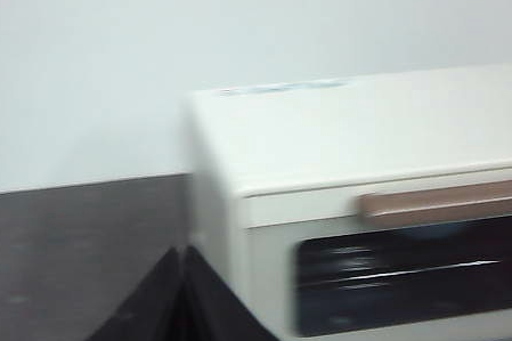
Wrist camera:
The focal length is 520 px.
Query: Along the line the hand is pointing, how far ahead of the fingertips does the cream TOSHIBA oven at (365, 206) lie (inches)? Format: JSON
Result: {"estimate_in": 7.5}
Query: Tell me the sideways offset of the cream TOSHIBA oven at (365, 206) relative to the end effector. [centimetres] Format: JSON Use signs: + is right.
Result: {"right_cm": 11.6}
